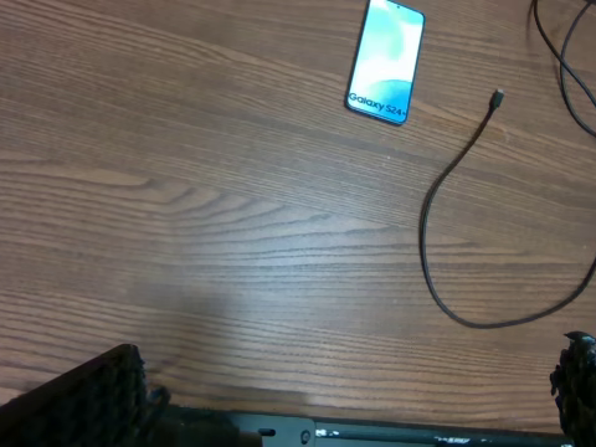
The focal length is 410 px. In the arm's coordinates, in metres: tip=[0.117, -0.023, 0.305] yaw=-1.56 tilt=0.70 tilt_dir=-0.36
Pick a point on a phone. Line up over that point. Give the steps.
Phone: pixel (384, 70)
Spot straight below the gripper: (245, 316)
Gap right in the image ~ 0.145 m
Gap up in the image ~ 0.283 m
Image right, in the arm's axes = (cos(yaw), sin(yaw)) = (cos(-1.56), sin(-1.56)) = (0.011, -1.000)
Image up, in the arm's axes = (-sin(yaw), cos(yaw)) = (1.000, 0.011)
Move = gap right * image right + gap up * image up = 0.145 * (0.011, -1.000) + 0.283 * (1.000, 0.011) = (0.285, -0.142) m
New position = tip + move = (0.117, -0.023) + (0.285, -0.142) = (0.402, -0.165) m
Distance to move = sqrt(0.285**2 + (-0.142)**2) = 0.318 m
Lined up already (within 0.02 m)? 0.318 >= 0.02, so no
